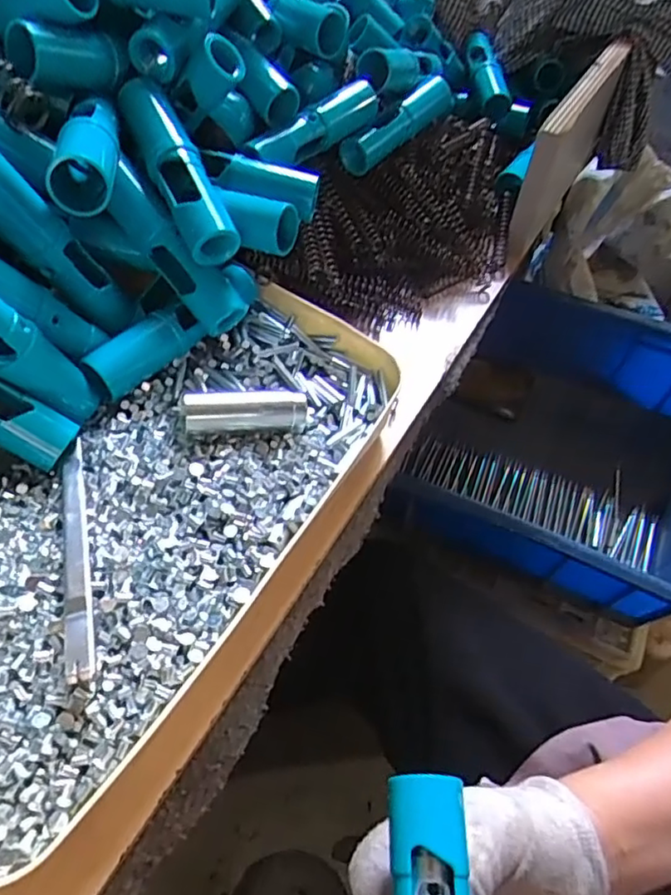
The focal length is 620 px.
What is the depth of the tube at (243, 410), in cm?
34.8
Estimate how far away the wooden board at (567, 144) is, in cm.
55.9
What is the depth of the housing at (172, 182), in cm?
36.7
